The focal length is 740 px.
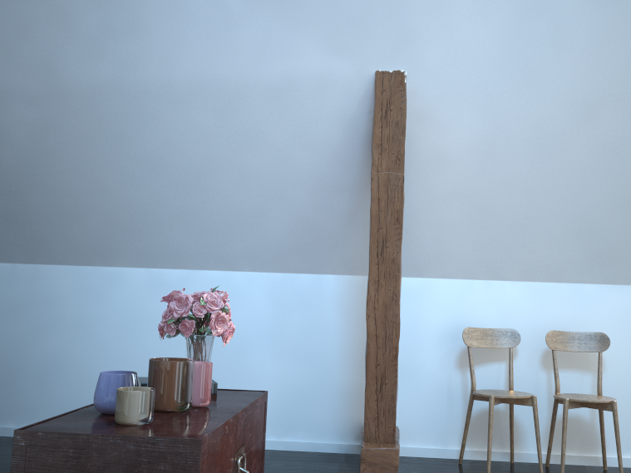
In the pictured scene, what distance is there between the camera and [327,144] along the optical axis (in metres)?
3.62

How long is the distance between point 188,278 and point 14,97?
130 centimetres

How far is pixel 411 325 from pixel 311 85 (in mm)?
1438

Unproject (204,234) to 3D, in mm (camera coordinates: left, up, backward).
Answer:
(597, 10, -4022)

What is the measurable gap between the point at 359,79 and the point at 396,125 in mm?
276

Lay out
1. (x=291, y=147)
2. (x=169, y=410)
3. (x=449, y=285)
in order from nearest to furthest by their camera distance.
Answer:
(x=169, y=410)
(x=291, y=147)
(x=449, y=285)

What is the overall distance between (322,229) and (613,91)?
1.60 m

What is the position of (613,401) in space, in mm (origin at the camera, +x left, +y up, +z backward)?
(-1423, -790, -3508)

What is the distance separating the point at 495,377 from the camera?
397cm

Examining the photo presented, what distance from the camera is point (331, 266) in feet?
13.3

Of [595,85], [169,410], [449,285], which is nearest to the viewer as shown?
[169,410]

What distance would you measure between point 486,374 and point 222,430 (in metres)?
2.43

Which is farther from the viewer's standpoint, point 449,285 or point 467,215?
point 449,285

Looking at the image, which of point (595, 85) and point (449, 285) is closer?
point (595, 85)

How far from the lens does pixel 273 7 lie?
3.25m

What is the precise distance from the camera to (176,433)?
5.58 ft

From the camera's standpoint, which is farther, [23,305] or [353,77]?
[23,305]

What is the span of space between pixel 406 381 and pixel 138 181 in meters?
1.78

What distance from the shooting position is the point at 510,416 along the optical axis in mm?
3842

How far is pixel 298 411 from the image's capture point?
4.05 m

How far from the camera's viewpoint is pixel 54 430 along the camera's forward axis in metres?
1.71

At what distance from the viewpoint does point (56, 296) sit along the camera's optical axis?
13.9 ft

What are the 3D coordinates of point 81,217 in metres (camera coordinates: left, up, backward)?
(1.26, 0.11, -4.04)
